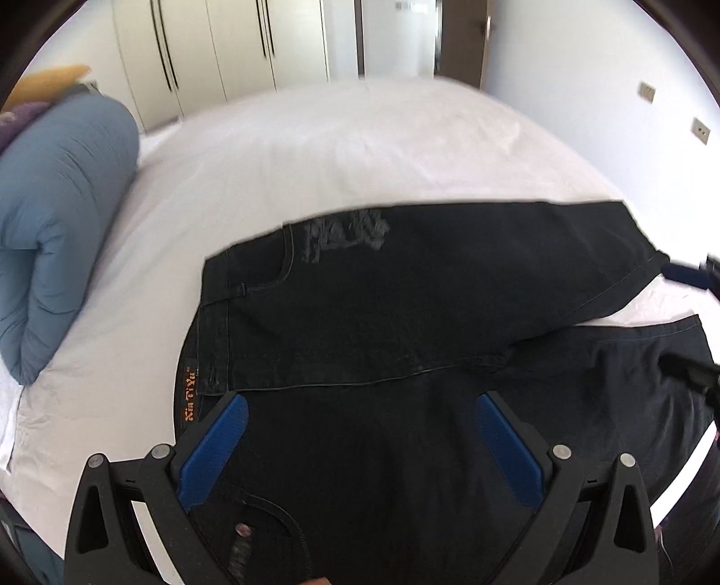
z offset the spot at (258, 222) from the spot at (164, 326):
7.6 cm.
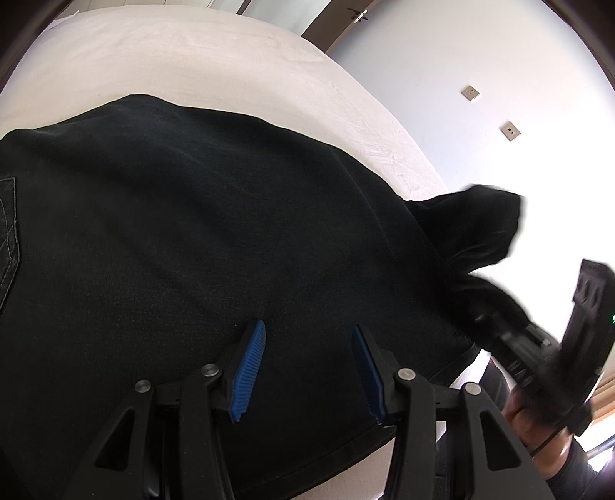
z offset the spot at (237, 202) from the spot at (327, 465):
5.6 cm.
